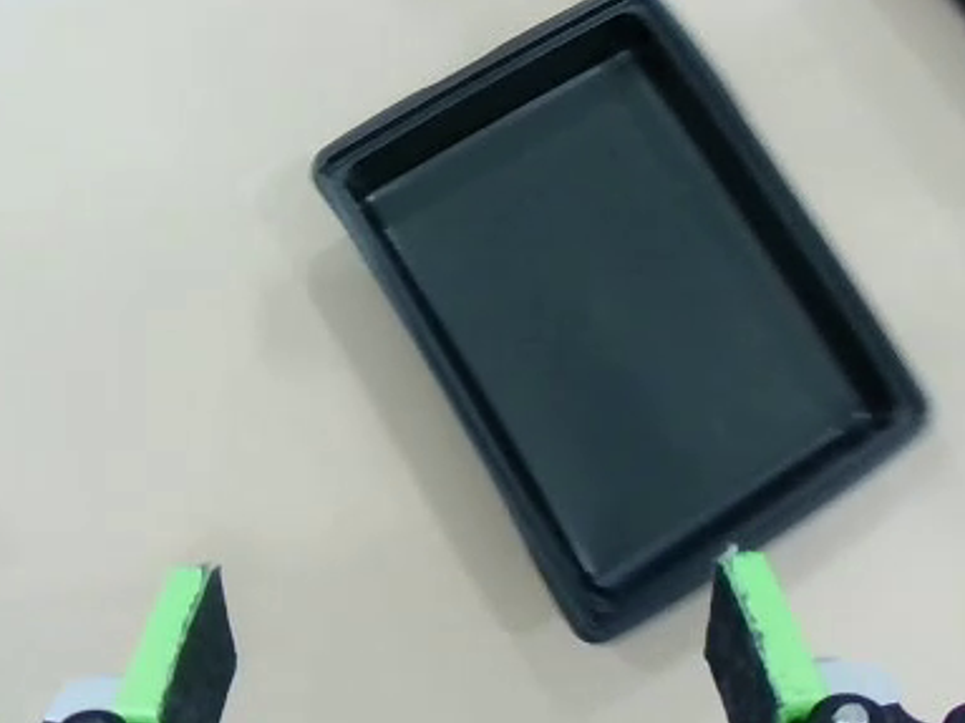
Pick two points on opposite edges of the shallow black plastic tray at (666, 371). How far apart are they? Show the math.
Actual size ≈ 18.7 cm
Edge pixels: (484, 61), (763, 540)
Size in pixels = √((763 - 484)² + (540 - 61)²) = 554 px
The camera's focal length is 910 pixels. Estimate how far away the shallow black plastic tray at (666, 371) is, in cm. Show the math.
Distance from the camera = focal length × actual size / size in pixels = 910 × 18.7 / 554 = 30.7 cm
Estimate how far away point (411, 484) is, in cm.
31.4
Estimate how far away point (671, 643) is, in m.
0.30
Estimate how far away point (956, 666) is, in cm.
28.7
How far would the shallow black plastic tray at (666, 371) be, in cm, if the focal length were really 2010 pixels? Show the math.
Distance from the camera = focal length × actual size / size in pixels = 2010 × 18.7 / 554 = 67.8 cm
